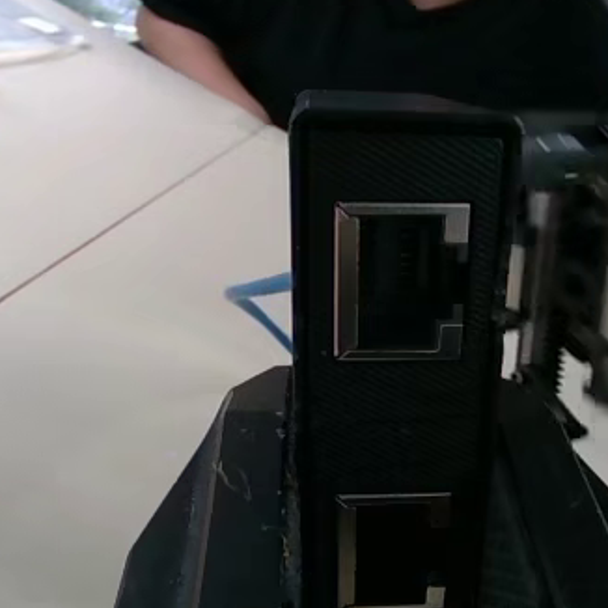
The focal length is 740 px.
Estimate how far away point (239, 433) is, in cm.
7.6
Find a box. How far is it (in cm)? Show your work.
Location: (403, 390)
Opposite edges: (293, 379), (498, 379)
Apparent size = 498 − 293 = 205 px
Actual size ≈ 2.0 cm
Distance from the camera = focal length × actual size ÷ apparent size = 740 × 2.0 ÷ 205 = 7.2 cm
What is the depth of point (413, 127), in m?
0.07
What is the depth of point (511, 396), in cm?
8.5
